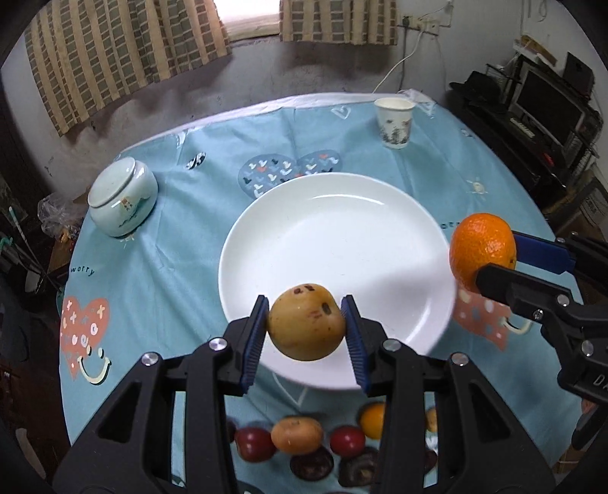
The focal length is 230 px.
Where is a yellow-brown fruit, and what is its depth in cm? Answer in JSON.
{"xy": [306, 322], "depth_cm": 9.3}
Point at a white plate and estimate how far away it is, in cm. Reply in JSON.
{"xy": [342, 228], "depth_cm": 28.3}
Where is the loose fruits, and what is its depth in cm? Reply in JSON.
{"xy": [300, 437], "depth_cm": 14.0}
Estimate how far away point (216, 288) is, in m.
0.251
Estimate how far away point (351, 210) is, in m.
0.294
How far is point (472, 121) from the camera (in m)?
0.814
